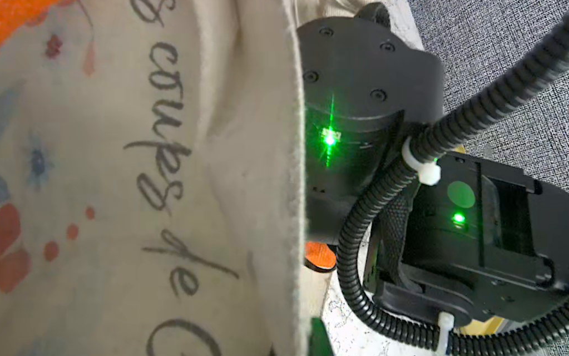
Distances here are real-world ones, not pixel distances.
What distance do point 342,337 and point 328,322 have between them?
0.082 feet

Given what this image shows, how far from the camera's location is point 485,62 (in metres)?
0.72

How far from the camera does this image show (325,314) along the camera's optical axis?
0.41 meters

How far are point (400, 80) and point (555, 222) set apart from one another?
116mm

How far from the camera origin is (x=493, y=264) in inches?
6.59

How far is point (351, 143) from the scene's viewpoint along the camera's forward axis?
13.0 cm

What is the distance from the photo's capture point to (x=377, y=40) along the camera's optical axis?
0.13 metres

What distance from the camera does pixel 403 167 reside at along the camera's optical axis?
0.13m

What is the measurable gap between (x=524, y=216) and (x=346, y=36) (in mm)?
126

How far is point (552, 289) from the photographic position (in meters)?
0.17

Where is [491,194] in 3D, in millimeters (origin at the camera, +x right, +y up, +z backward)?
(104, -7, -187)

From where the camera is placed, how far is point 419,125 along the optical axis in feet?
0.40

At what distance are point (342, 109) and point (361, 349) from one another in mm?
381

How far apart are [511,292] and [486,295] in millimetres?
10

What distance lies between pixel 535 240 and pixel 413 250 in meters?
0.06

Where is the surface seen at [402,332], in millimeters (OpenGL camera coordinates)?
(53, -62, -175)

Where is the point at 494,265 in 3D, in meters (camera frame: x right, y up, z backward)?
(0.092, -0.034, -0.168)

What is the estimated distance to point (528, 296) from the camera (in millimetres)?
169
